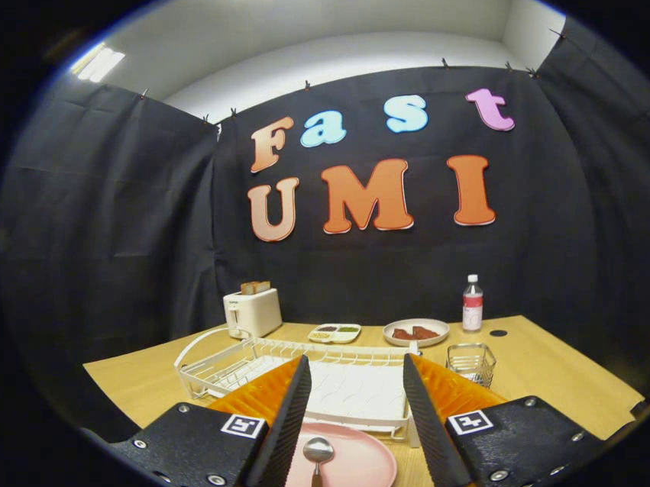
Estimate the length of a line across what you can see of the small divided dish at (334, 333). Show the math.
Real size ~ 15.5 cm
Edges: (308, 333), (360, 333)
Size in pixels = 360 - 308 = 52 px
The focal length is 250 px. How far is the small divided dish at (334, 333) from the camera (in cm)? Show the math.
Distance = focal length * real size / size in pixels = 250 * 15.5 / 52 = 74.5 cm
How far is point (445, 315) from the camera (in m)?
0.808
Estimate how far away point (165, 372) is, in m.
0.405
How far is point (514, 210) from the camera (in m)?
0.748
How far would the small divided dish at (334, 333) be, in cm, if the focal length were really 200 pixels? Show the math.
Distance = focal length * real size / size in pixels = 200 * 15.5 / 52 = 59.6 cm
